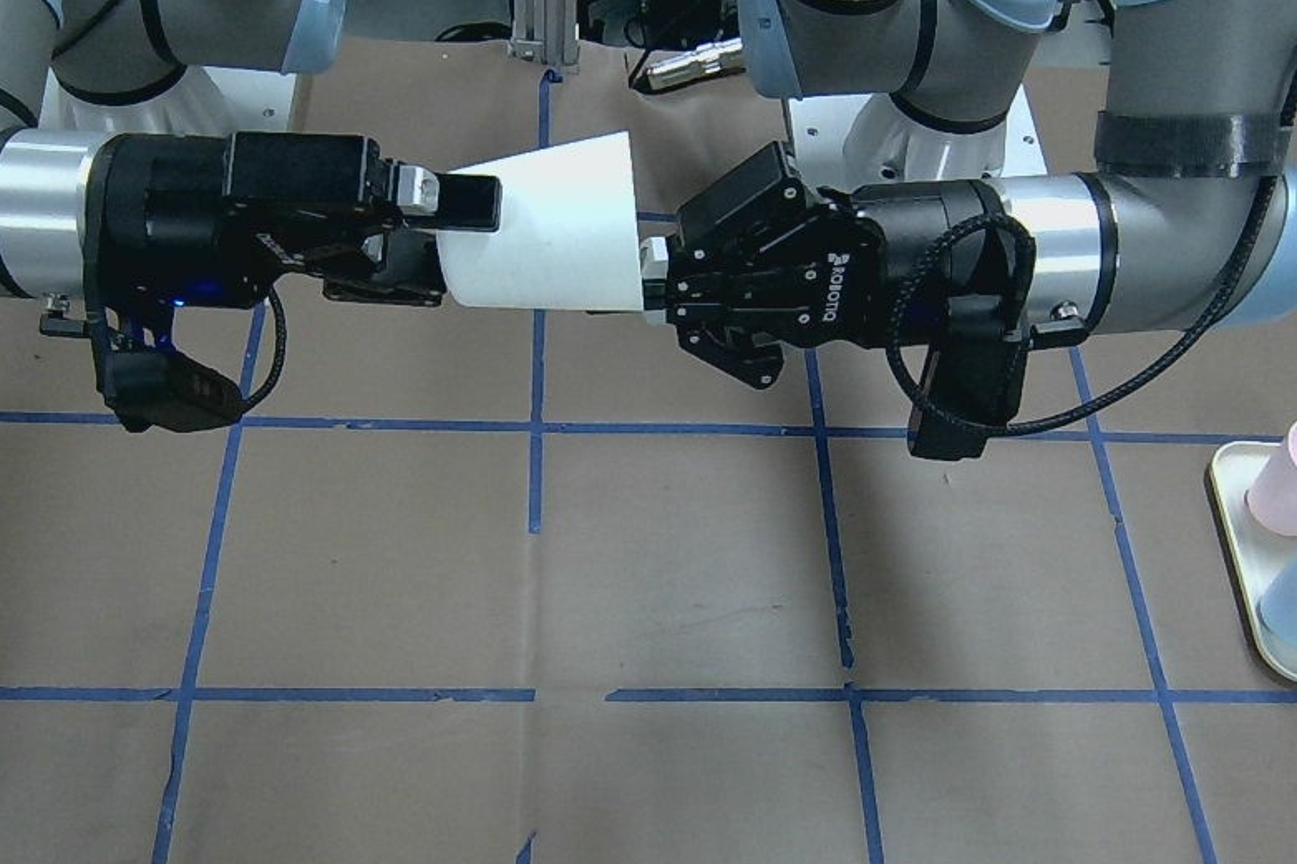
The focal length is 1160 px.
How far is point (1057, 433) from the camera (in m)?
0.987
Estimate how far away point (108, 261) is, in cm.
49.2
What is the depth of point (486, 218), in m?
0.472
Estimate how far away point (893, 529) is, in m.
0.939
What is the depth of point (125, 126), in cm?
101.5
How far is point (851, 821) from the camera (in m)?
0.815
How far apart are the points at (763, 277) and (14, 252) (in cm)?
32.7
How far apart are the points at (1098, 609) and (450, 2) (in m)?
1.897
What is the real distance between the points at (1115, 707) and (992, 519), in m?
0.175
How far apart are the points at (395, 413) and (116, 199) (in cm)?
47.2
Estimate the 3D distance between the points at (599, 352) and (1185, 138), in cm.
57.5
